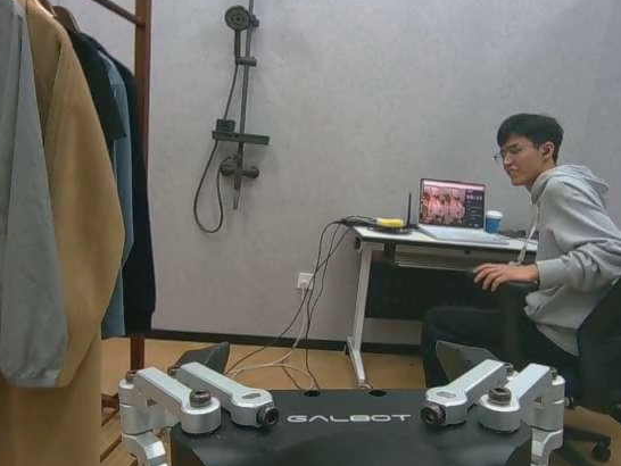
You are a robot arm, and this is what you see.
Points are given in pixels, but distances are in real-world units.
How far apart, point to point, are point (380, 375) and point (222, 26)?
Estimated: 1.87 meters.

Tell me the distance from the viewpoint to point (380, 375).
2.21 meters or so.

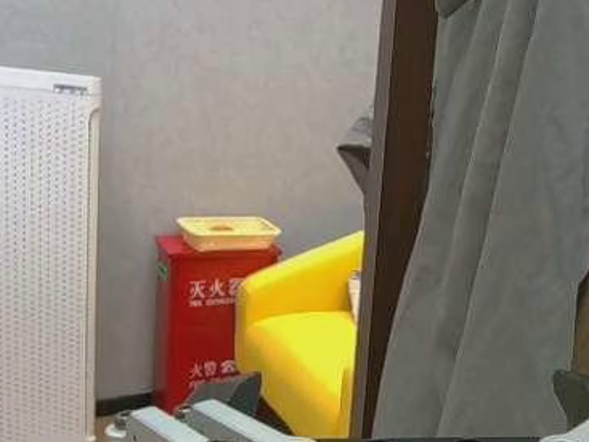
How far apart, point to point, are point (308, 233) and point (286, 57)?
Estimated: 0.59 meters.

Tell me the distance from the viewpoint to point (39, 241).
1.53 meters or so.

